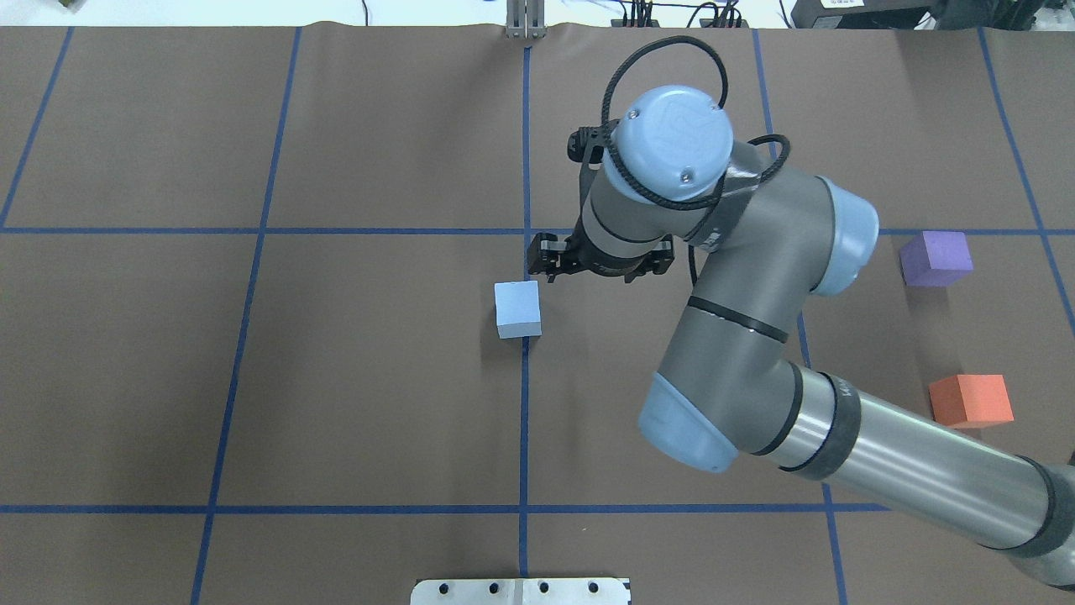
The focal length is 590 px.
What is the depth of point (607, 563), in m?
0.735
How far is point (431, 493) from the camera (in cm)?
76.3
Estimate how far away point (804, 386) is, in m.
0.413
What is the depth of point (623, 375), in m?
0.816
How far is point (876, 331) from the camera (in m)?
0.851
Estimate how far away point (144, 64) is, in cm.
99.5
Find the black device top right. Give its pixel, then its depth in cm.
(807, 14), 115.0 cm
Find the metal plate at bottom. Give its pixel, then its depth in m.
(423, 591), 0.709 m
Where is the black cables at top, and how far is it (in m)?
(635, 14), 1.126 m
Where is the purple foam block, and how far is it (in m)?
(939, 259), 0.823 m
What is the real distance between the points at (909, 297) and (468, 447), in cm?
67.6
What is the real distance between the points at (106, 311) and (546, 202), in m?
0.659
